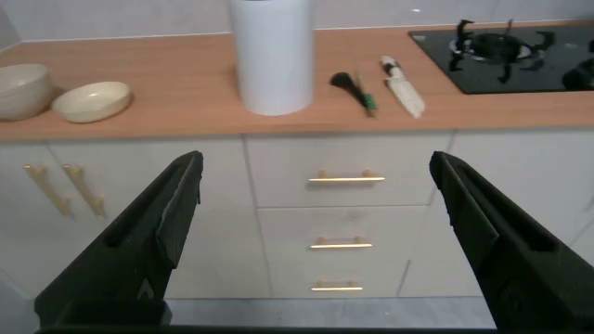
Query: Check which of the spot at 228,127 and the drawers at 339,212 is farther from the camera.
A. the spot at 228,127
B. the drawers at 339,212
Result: B
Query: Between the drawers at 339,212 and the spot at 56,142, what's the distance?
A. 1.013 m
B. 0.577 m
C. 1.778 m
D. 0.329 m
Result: B
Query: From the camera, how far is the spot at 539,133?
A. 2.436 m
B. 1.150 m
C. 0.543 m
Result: C
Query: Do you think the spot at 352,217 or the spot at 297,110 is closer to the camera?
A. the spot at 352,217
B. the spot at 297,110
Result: B
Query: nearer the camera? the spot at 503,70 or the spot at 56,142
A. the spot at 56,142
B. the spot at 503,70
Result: A
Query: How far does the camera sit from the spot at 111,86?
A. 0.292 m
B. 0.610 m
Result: B
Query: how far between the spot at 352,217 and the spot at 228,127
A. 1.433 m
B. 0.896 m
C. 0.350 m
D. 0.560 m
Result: C
